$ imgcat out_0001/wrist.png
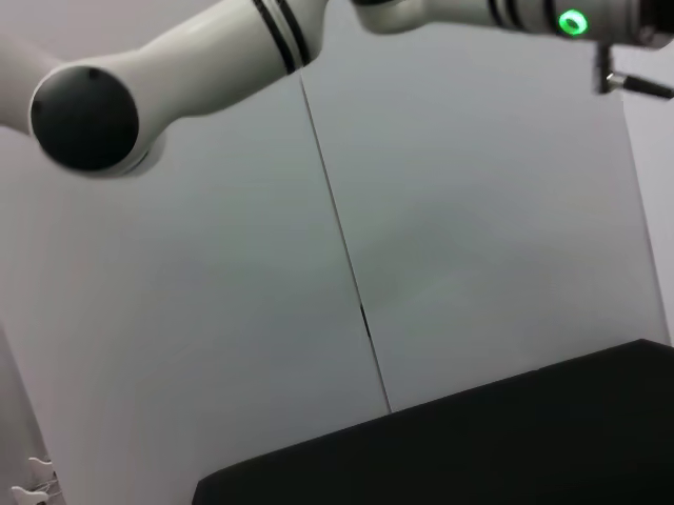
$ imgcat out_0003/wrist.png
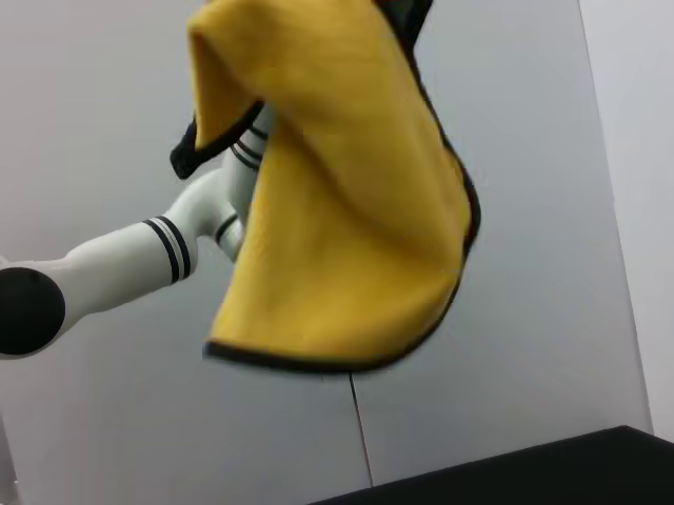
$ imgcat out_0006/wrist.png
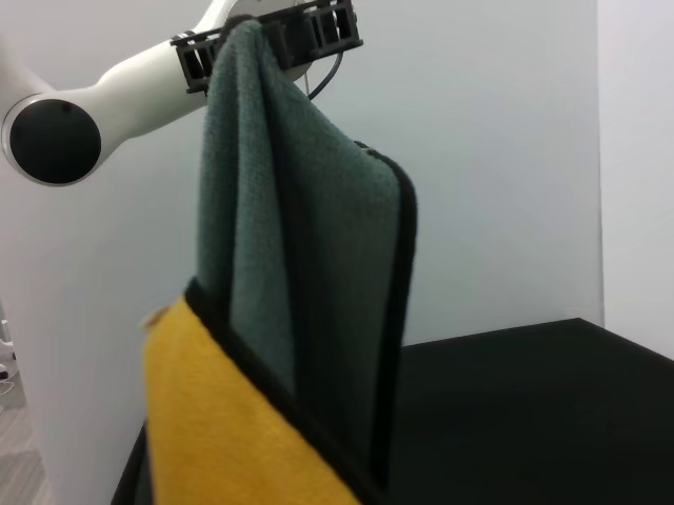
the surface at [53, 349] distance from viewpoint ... 83.5 cm
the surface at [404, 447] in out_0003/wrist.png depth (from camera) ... 84.7 cm
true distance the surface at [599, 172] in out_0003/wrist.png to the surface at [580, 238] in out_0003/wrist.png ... 9.3 cm
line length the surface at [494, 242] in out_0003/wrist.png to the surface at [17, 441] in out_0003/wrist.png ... 64.3 cm
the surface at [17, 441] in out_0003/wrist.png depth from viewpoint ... 77.0 cm
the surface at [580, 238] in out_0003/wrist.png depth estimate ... 87.3 cm
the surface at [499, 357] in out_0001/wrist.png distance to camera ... 86.4 cm
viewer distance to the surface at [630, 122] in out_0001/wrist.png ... 84.2 cm
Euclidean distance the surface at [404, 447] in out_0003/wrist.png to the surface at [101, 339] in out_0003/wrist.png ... 41.0 cm
